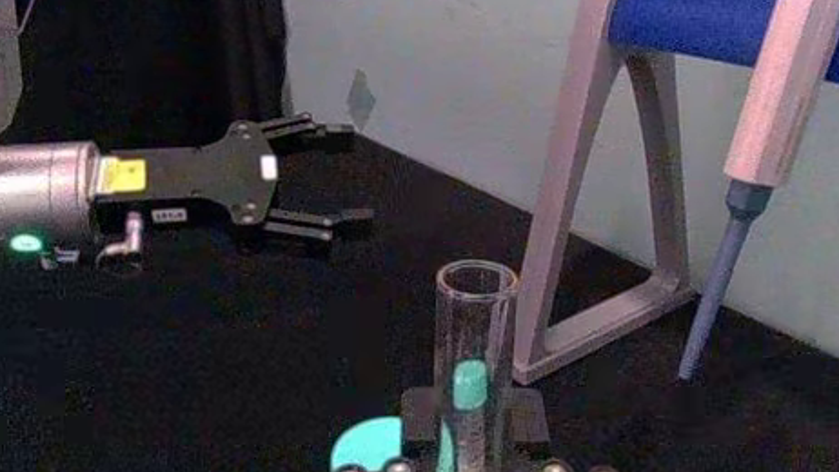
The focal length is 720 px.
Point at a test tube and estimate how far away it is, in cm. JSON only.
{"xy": [469, 345], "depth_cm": 13.8}
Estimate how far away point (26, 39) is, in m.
0.84
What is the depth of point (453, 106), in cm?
74.1
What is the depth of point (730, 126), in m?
0.48
